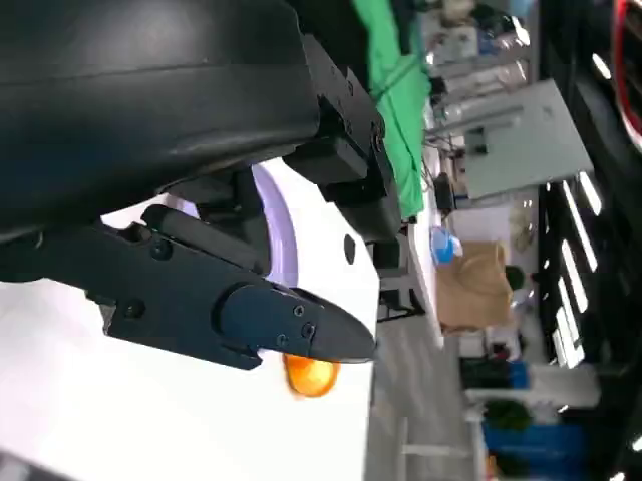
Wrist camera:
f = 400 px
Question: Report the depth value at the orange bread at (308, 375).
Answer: 0.46m

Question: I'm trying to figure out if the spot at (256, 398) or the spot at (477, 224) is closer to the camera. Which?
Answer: The spot at (256, 398)

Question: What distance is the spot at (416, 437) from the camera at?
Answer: 3.36m

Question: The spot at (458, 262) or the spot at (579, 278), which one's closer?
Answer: The spot at (458, 262)

